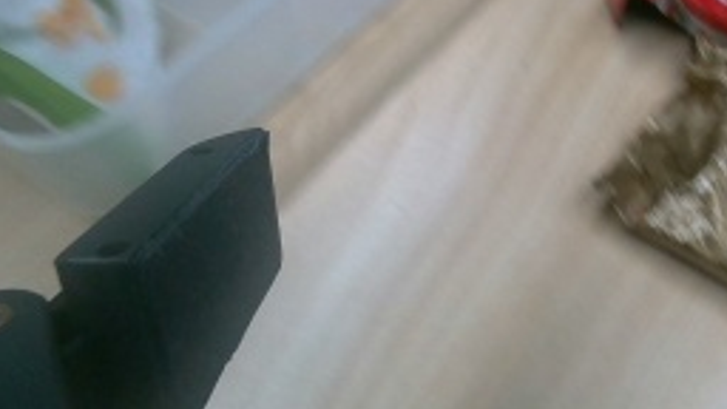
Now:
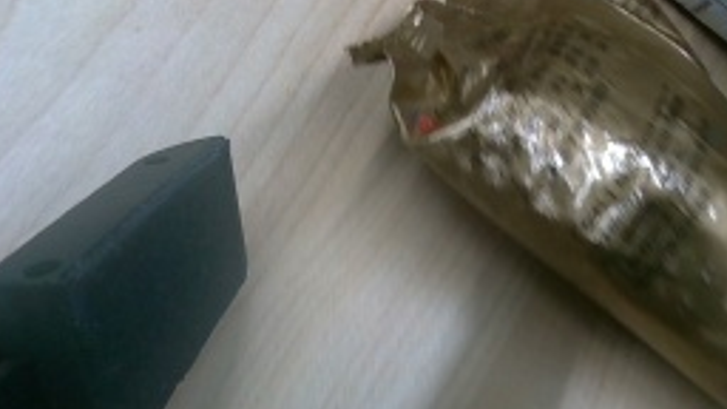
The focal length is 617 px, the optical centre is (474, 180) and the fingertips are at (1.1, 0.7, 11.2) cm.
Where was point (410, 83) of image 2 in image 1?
[630, 192]
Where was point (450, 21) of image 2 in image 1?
[655, 140]
